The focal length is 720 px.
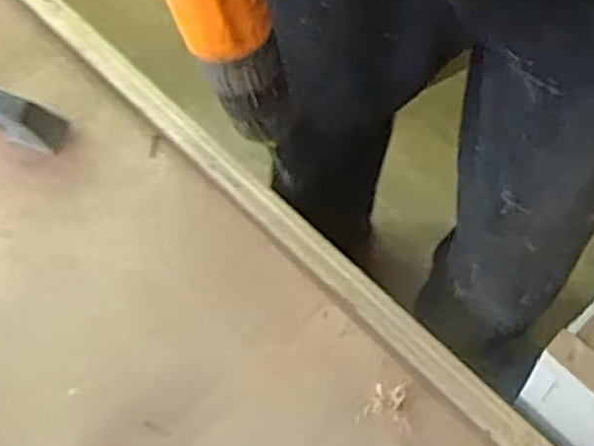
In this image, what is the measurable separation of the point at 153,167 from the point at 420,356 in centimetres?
40.4

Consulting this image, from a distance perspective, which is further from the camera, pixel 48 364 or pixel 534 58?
pixel 48 364

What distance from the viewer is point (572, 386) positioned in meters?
0.571

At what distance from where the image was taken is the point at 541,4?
47.3 centimetres

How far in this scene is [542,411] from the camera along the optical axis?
65.2cm

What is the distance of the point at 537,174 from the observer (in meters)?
0.561

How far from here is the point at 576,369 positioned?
55.6cm

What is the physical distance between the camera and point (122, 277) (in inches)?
33.18

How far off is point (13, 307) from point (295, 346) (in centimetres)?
32.3

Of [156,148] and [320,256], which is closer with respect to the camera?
[320,256]

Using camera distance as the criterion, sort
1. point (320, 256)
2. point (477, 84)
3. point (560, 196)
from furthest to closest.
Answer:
point (320, 256) > point (477, 84) > point (560, 196)

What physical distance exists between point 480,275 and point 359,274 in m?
0.144

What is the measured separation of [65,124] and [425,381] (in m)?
0.538

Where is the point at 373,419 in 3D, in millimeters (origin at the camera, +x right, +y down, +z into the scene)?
(79, 201, 722)

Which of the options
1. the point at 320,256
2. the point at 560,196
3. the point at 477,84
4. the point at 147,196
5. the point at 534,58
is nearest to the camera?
the point at 534,58

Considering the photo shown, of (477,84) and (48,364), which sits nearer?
(477,84)

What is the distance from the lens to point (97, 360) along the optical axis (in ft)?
2.610

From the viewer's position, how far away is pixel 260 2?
400mm

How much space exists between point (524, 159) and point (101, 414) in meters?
0.502

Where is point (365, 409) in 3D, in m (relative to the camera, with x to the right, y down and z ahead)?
(0.071, 0.191, 0.728)

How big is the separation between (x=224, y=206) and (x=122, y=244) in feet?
0.412

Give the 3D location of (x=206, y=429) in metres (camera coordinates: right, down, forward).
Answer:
(-0.092, 0.215, 0.754)

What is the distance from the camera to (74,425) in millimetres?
764
